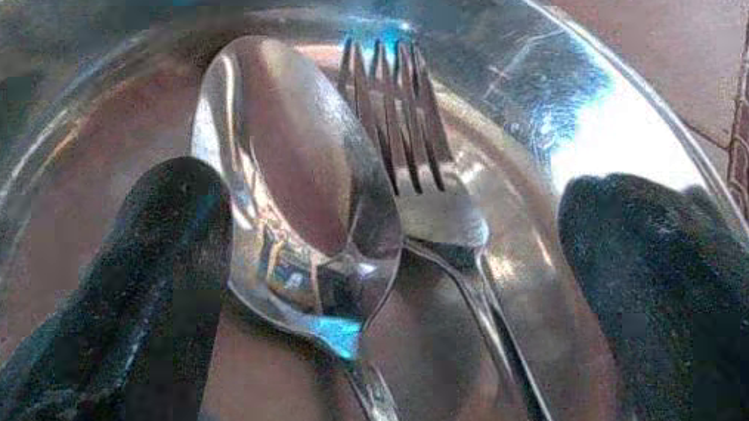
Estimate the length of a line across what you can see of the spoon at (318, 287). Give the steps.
Physical size ≈ 3.1 cm
Edges: (248, 307), (397, 265)
Size in the image = √((397 − 248)² + (307 − 265)²) = 155 px
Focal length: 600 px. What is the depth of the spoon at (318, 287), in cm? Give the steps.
Distance from the camera = focal length × physical size / size in the image = 600 × 3.1 / 155 = 12.0 cm
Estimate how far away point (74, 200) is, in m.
0.12
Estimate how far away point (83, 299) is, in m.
0.07
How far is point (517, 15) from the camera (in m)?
0.15
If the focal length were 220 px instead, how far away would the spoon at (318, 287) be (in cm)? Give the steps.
Distance from the camera = focal length × physical size / size in the image = 220 × 3.1 / 155 = 4.4 cm
